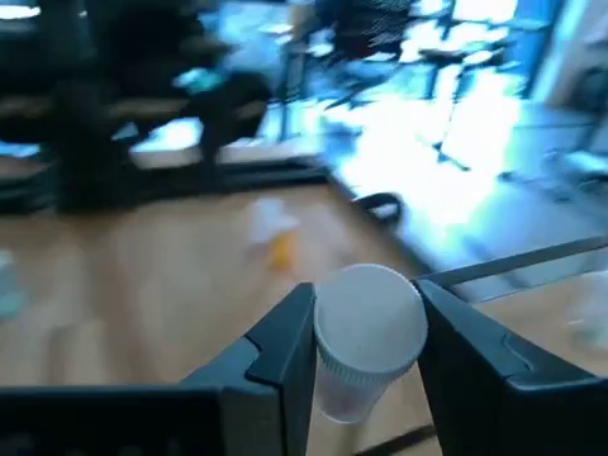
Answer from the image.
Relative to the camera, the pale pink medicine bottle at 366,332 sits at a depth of 9 centimetres.
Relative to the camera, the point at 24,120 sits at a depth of 51 centimetres.
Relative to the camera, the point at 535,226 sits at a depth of 239 centimetres.
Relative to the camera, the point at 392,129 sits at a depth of 358 centimetres.
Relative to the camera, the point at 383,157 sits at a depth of 306 centimetres.
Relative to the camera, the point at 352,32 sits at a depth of 212 centimetres.
